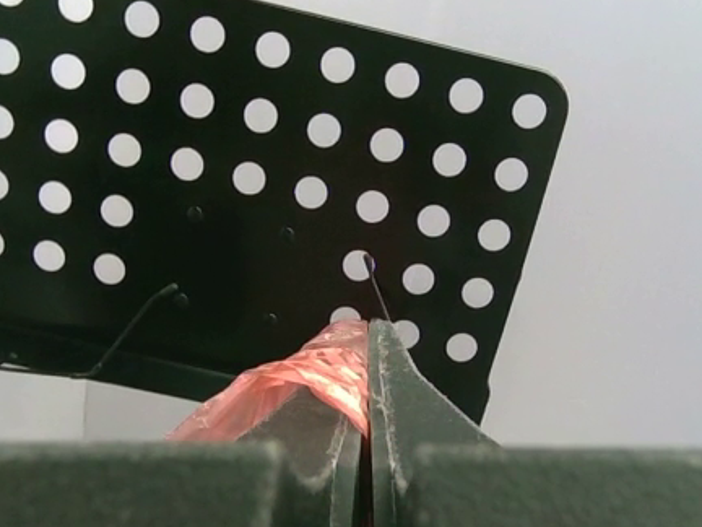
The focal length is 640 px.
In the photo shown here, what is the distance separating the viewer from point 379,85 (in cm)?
41.6

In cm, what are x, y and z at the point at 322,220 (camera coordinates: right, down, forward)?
(-1.9, -3.0, 44.1)

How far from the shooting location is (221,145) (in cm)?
43.1

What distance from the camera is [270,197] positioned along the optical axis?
439 mm

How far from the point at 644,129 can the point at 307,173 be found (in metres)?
0.304

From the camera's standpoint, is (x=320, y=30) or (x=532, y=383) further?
(x=532, y=383)

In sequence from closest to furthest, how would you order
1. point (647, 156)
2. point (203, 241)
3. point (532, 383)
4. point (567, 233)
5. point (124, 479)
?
1. point (124, 479)
2. point (203, 241)
3. point (647, 156)
4. point (567, 233)
5. point (532, 383)

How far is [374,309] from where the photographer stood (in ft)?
1.495

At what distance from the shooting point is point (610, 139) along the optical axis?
55.0cm

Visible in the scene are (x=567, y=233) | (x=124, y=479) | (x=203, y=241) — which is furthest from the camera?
(x=567, y=233)

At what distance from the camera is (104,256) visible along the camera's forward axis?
45.1 centimetres

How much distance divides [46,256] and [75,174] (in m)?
0.062

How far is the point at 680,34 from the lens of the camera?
1.676 feet

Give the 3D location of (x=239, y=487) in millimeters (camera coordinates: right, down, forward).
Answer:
(-6, 12, 34)

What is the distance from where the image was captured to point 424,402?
0.316 feet

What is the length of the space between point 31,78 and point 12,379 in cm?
50.2

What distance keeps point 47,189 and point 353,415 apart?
0.411 metres

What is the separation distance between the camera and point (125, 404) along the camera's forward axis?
0.893 m

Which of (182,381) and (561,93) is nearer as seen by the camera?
(561,93)

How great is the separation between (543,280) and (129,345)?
0.368 meters

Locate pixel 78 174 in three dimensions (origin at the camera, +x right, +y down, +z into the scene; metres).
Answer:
(-0.184, -0.060, 0.437)

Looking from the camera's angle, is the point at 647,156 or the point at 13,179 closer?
the point at 13,179

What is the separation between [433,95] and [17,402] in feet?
2.238
